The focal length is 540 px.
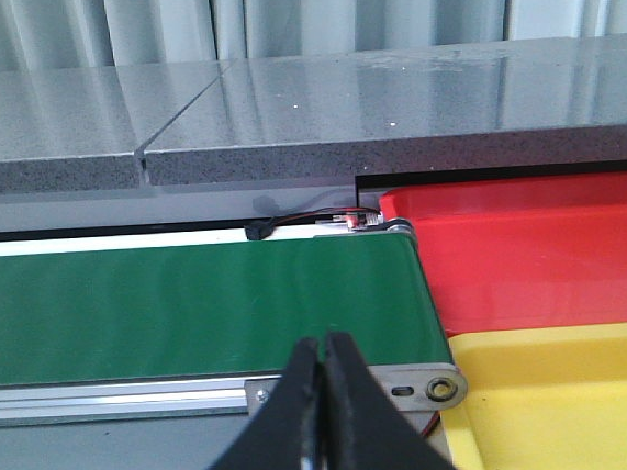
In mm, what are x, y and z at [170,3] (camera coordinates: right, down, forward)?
(-277, -450, 1058)

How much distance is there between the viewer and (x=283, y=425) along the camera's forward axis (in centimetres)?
8.0

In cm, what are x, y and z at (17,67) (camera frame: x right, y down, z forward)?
(-62.9, -35.5, 116.3)

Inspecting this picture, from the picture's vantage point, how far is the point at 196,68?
39.48 inches

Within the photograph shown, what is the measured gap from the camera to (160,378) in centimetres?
28.6

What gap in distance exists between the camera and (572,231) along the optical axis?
20.58 inches

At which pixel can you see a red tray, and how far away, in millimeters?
(540, 265), 474 millimeters

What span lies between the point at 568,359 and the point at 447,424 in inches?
4.02

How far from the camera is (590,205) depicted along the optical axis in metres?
0.550

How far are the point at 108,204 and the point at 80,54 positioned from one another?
680 mm

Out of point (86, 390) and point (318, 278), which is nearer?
point (86, 390)

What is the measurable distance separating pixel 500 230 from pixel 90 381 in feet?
1.307

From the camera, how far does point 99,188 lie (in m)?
0.565

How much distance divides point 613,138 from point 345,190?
0.868 ft

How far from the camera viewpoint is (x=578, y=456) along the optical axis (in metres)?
0.292

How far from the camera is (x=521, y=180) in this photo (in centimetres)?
54.5

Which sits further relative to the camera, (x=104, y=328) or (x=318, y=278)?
(x=318, y=278)

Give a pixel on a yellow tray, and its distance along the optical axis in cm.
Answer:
(562, 417), 31.6 cm

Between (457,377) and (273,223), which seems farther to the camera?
(273,223)
